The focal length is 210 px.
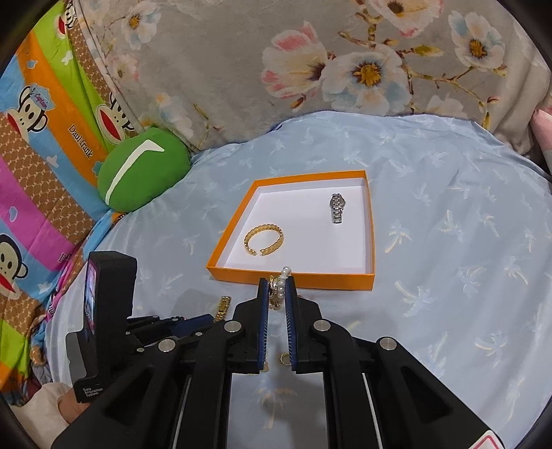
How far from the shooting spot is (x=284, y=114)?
0.524 meters

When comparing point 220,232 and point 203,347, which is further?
point 220,232

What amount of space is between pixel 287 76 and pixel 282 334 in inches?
20.84

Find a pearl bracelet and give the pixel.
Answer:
(280, 284)

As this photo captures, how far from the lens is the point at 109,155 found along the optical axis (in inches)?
22.41

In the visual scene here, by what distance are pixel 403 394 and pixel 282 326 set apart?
18.8cm

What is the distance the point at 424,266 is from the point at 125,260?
29.1 centimetres

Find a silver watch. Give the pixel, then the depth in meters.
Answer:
(337, 206), 0.305 meters

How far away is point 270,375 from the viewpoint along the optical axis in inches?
7.01

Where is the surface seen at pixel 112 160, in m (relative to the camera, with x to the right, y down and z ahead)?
(-0.579, -0.253, 0.554)

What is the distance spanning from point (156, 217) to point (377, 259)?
1.688 feet

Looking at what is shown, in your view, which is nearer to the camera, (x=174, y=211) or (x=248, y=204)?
(x=248, y=204)

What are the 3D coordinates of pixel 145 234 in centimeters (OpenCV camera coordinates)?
(-32.0, 0.5, 44.8)

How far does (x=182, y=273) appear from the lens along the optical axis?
319mm

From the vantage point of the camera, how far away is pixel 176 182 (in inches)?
24.48

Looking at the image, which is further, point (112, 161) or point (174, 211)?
point (112, 161)

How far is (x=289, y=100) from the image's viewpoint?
1.577 ft

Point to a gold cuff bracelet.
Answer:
(263, 238)

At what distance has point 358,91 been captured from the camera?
0.405m

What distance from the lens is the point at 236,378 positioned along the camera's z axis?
7.18 inches

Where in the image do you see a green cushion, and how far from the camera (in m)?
[141, 168], 0.569 m
